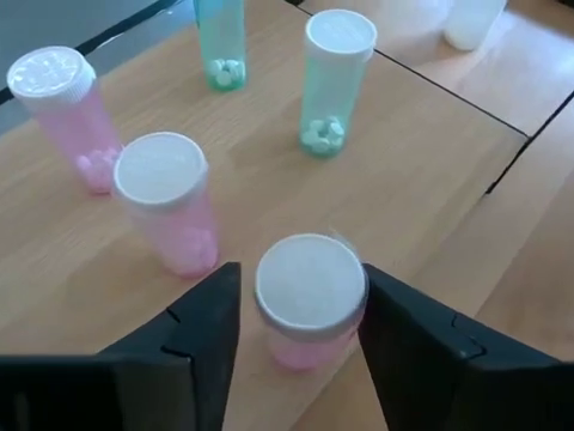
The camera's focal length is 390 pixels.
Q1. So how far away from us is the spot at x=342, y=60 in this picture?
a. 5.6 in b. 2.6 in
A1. a.

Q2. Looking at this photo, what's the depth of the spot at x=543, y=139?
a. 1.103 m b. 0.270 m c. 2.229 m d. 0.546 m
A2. b.

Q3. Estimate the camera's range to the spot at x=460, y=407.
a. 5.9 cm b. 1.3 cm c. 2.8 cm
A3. a.

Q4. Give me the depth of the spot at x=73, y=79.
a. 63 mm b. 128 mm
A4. b.

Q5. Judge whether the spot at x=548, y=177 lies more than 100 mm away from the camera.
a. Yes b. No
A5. a.

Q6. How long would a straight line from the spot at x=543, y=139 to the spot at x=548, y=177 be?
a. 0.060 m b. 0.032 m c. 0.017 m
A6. b.

